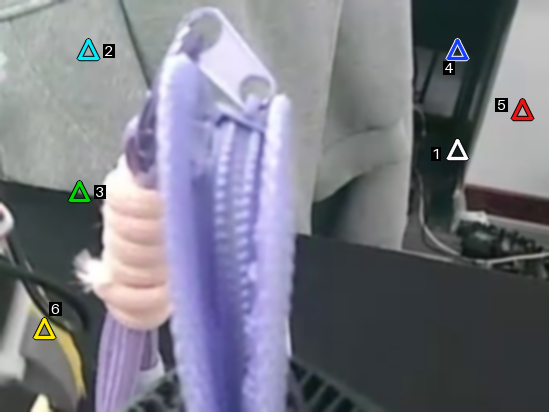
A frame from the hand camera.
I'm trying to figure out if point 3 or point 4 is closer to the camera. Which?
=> Point 3.
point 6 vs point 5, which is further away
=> Point 5.
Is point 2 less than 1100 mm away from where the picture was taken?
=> Yes.
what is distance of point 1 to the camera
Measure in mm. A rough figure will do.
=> 1517 mm.
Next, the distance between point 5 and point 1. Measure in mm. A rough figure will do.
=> 217 mm.
